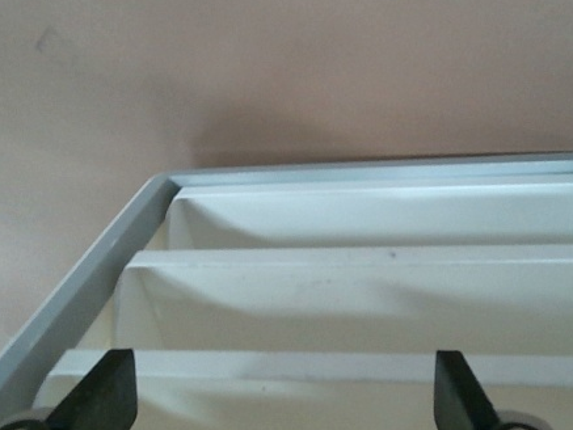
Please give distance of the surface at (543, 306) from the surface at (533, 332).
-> 0.015 m
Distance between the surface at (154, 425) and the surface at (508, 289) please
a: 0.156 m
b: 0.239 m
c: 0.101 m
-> a
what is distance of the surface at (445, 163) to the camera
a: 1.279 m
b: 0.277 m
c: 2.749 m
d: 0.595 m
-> b
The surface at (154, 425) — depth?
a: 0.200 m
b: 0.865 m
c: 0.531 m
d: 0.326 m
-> a
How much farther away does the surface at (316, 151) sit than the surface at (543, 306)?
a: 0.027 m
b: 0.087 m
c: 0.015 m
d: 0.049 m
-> b
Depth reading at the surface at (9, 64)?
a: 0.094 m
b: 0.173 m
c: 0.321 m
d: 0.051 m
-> c
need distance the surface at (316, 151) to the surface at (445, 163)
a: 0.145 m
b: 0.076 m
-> b
